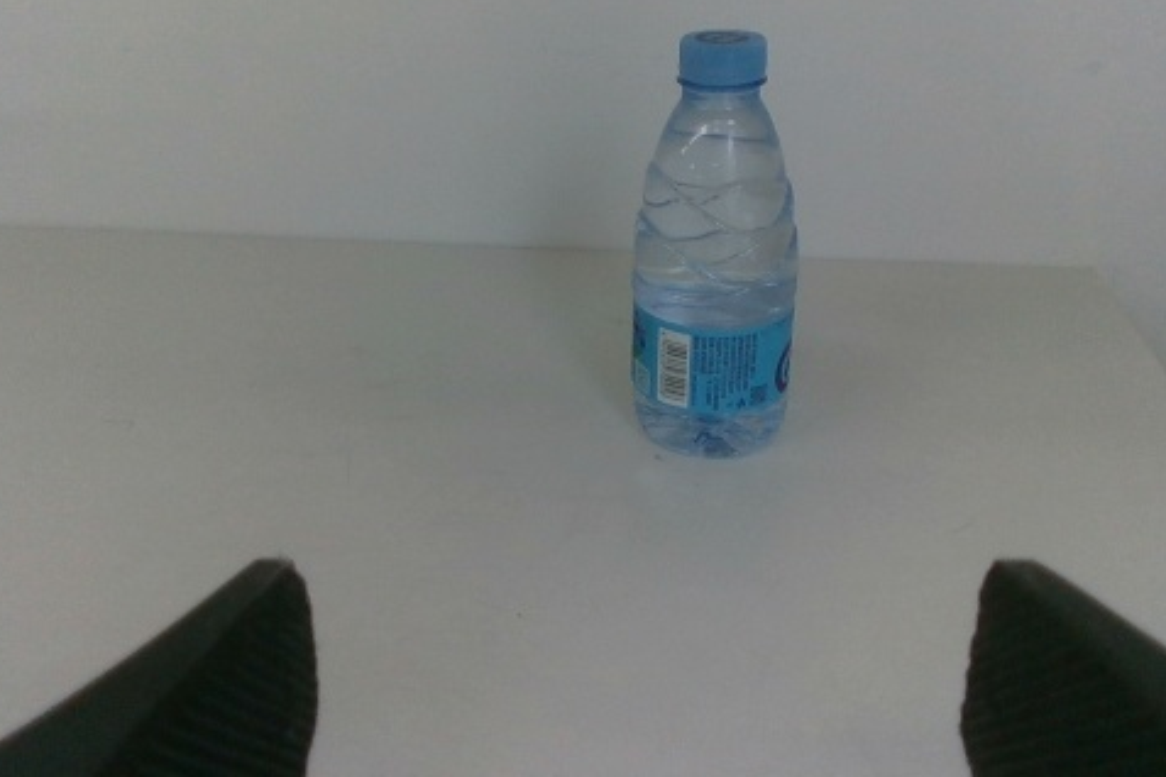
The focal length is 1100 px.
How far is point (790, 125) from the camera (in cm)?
60.6
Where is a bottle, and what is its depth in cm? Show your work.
Position in the image: (717, 216)
Edge pixels: (704, 455), (729, 33)
Apparent size = sqrt((729 - 704)^2 + (455 - 33)^2) = 423 px
Physical size: about 16.4 cm
Distance = focal length * physical size / apparent size = 1100 * 16.4 / 423 = 42.6 cm
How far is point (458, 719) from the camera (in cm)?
32.5
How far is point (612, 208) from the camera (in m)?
0.643
